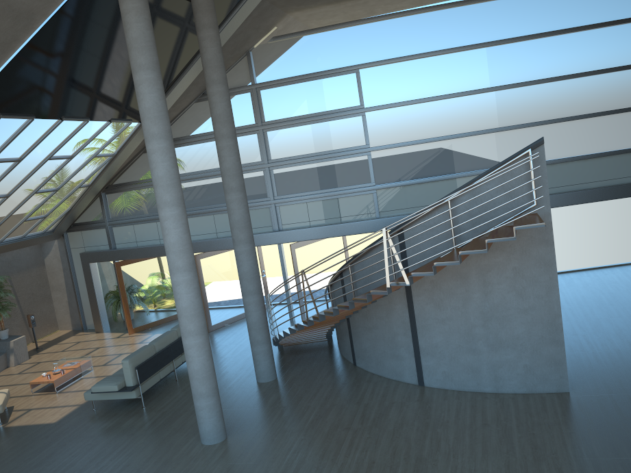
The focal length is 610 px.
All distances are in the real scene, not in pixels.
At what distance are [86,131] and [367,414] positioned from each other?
7898 millimetres

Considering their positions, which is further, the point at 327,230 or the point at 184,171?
the point at 184,171

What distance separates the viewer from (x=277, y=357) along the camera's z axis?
40.3 feet

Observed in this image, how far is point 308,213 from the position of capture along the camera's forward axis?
14442 millimetres

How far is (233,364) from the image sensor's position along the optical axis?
40.3ft

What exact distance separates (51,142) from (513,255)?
8688 mm

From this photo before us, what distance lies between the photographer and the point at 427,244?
29.9 feet

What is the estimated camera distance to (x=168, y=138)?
8.28 meters

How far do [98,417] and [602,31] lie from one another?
501 inches

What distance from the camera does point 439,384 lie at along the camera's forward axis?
9.46 m

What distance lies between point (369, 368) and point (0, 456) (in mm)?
6078

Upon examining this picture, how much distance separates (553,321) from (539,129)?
6.30 metres

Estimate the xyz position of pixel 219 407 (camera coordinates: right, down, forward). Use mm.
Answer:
(-1390, 2483, 8801)

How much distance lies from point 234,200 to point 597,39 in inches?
342

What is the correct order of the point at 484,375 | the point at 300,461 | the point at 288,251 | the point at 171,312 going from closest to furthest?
the point at 300,461, the point at 484,375, the point at 171,312, the point at 288,251

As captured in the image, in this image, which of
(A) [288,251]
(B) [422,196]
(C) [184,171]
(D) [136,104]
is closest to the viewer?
(D) [136,104]

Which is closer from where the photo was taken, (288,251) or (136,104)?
(136,104)

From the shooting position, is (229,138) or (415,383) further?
(229,138)

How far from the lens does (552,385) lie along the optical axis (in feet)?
28.5

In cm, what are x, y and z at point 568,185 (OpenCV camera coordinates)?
(565, -113, 1355)

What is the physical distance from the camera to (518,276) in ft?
28.1

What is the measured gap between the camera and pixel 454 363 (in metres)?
9.23

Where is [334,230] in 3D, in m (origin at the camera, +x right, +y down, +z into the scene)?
(0.44, -0.14, 14.07)
